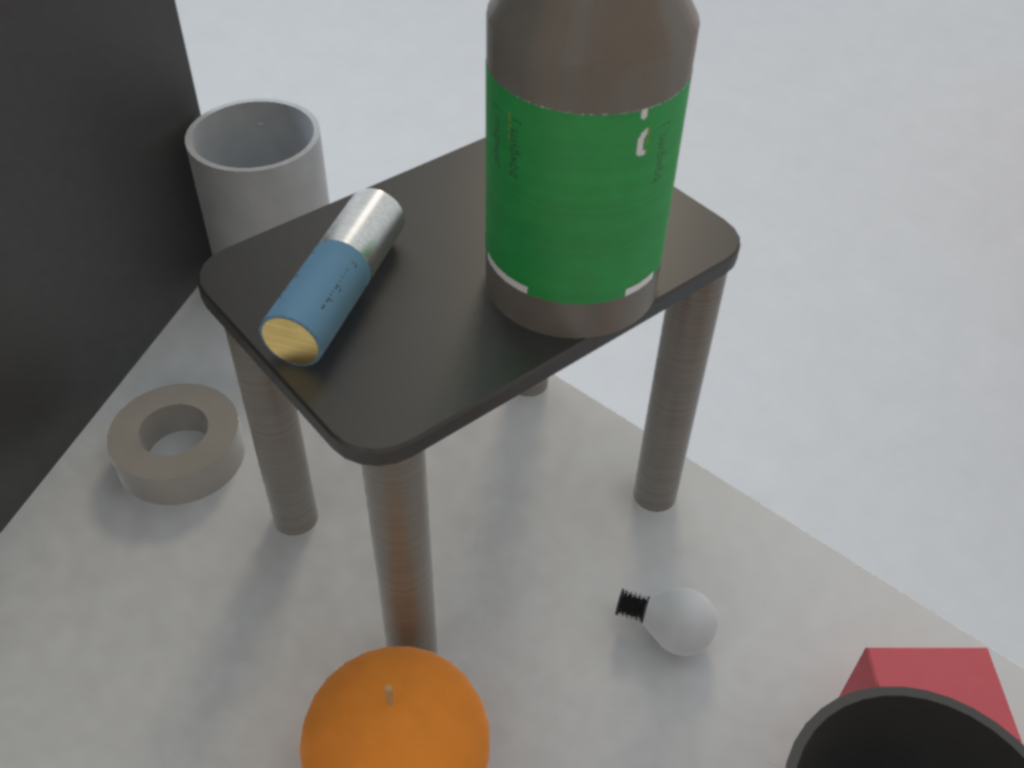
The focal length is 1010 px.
| depth order the mug at (x=257, y=189) vs the bulb at (x=673, y=618) - farther | the mug |
| depth reading for the battery at (x=332, y=278) | 32.2 cm |
| pixel (x=639, y=593)-pixel (x=356, y=119) closer to camera | pixel (x=639, y=593) |
| Distance (the mug at (x=257, y=189), pixel (x=911, y=548)) | 108.4 cm |
